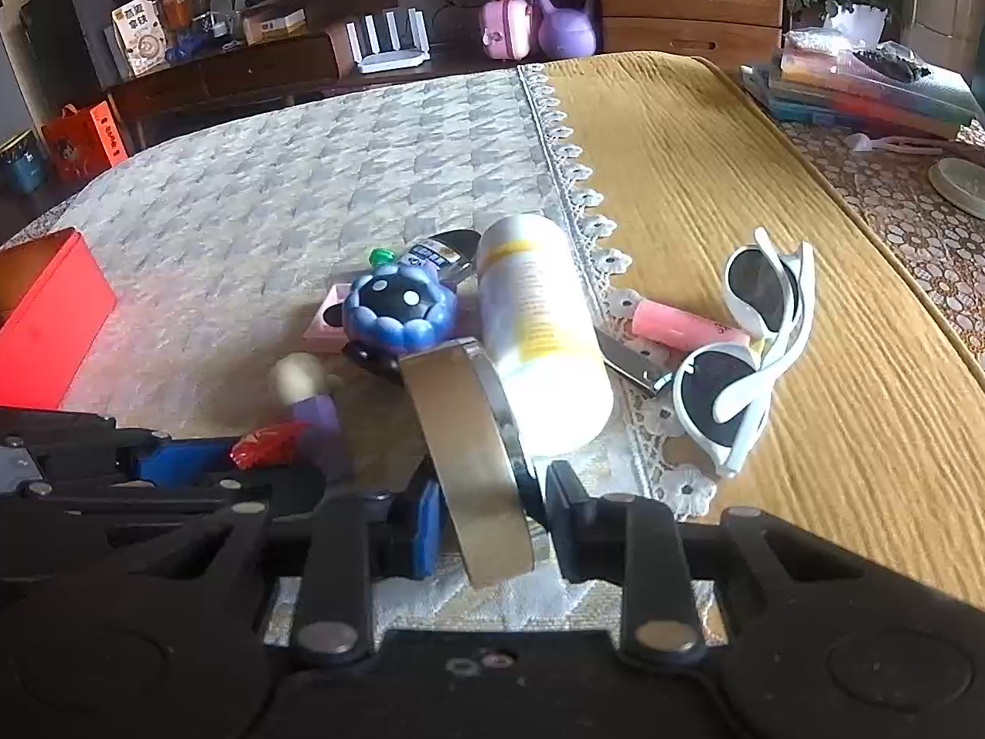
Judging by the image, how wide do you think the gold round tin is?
0.016 metres
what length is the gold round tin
0.058 metres
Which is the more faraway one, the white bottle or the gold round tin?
The white bottle
